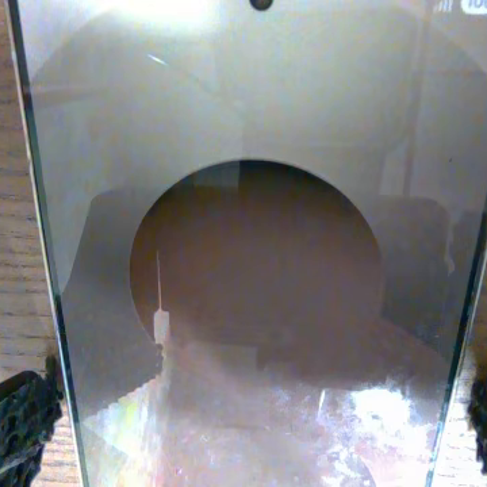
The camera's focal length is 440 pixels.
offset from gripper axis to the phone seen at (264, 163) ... 0.0 cm to the right and 5.2 cm up
